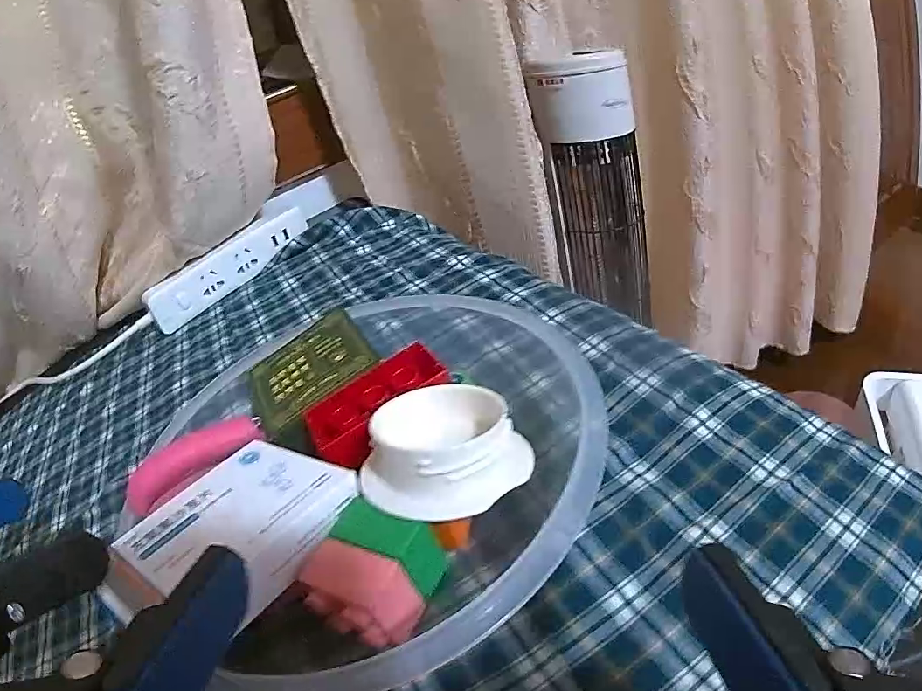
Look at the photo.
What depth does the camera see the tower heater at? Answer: around 22.6 inches
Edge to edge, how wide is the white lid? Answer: around 2.3 inches
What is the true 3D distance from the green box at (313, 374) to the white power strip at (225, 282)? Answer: around 11.6 inches
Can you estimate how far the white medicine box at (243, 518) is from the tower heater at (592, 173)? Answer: around 21.5 inches
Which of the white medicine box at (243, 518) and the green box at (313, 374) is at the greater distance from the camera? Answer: the green box
